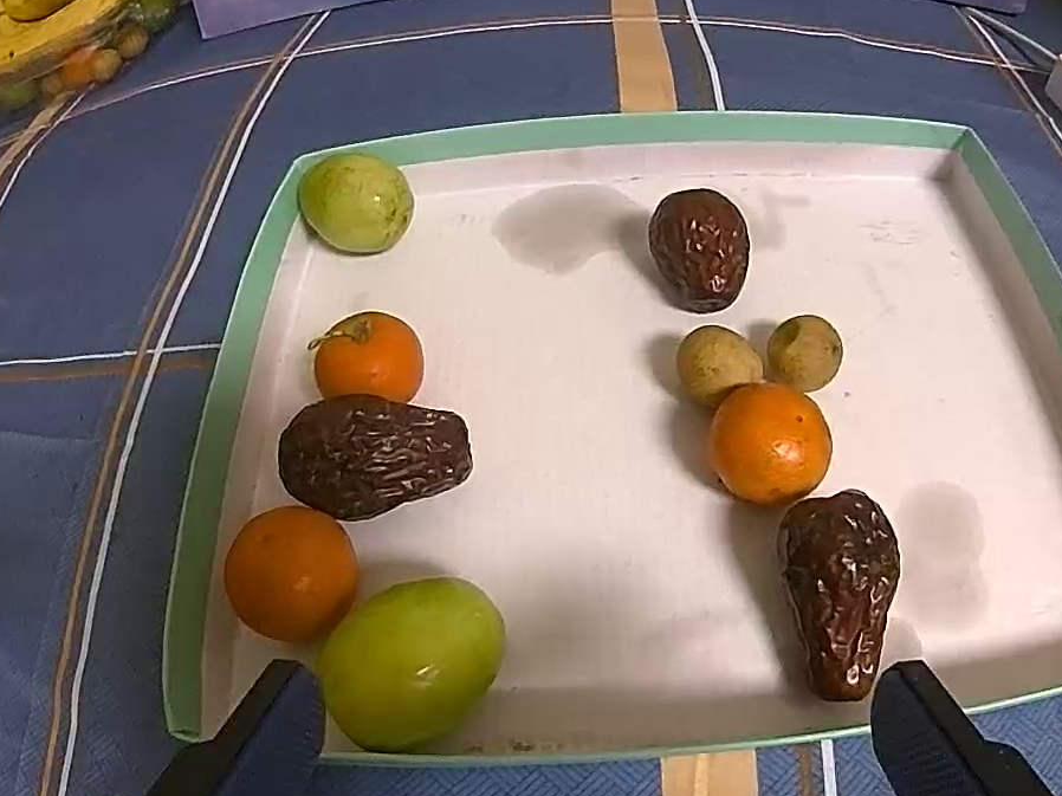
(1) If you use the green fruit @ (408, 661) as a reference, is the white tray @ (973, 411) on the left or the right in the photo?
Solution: right
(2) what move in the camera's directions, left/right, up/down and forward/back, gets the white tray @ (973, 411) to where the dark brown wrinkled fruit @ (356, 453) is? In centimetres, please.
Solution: left 19.7 centimeters, down 1.6 centimeters, back 3.2 centimeters
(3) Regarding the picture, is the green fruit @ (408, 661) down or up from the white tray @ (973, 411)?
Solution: down
